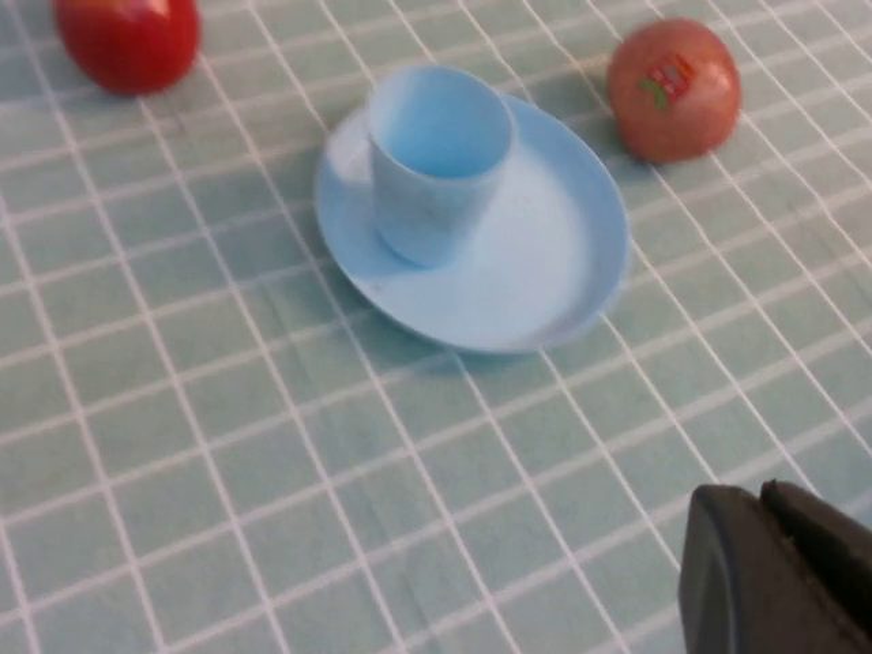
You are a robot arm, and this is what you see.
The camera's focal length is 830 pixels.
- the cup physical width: 7.0 centimetres
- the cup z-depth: 45.2 centimetres
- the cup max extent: 10.4 centimetres
